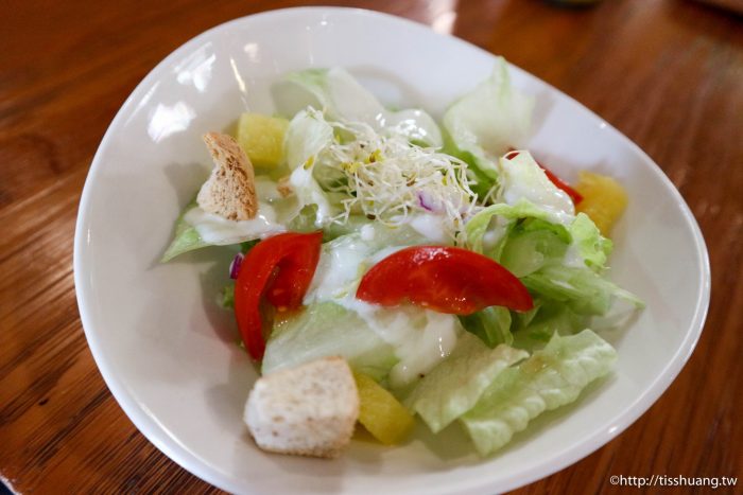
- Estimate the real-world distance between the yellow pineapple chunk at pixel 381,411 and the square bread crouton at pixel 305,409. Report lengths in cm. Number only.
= 3.3
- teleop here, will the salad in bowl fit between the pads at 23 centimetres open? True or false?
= True
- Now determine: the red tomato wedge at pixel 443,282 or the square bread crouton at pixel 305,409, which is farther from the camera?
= red tomato wedge
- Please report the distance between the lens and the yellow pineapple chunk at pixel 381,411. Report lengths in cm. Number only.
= 25.2
